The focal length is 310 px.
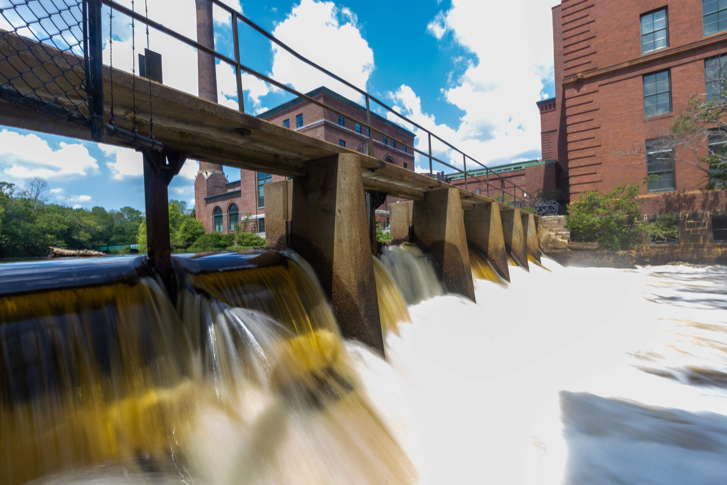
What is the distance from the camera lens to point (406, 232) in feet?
37.3

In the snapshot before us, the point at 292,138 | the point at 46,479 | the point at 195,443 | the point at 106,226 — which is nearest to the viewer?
the point at 46,479

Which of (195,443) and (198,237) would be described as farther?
(198,237)

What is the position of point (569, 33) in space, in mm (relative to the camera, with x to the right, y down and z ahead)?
(12978, -13156, 19562)

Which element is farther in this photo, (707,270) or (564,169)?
(564,169)

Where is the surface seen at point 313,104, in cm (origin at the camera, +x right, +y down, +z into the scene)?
(-541, -1498, 3378)

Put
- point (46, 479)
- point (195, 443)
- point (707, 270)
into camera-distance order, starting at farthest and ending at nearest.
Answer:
point (707, 270)
point (195, 443)
point (46, 479)

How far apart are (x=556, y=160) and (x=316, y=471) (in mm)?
38663

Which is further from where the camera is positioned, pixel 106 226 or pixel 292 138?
pixel 106 226

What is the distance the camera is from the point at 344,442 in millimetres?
3279

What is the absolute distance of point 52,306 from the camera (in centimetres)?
288

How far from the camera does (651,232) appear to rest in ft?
53.2

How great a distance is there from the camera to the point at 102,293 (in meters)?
3.23

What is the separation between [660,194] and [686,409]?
691 inches

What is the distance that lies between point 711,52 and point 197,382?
1001 inches

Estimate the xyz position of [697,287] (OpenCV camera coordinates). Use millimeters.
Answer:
(12264, 1668, 11406)

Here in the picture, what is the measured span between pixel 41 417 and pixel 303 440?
6.97 feet

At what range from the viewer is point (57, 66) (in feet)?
6.23

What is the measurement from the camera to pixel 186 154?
15.3ft

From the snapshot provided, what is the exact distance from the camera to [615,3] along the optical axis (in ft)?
59.1

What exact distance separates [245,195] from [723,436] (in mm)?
36338

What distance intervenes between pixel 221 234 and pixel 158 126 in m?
28.8

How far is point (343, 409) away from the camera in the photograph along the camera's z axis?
3.73 meters
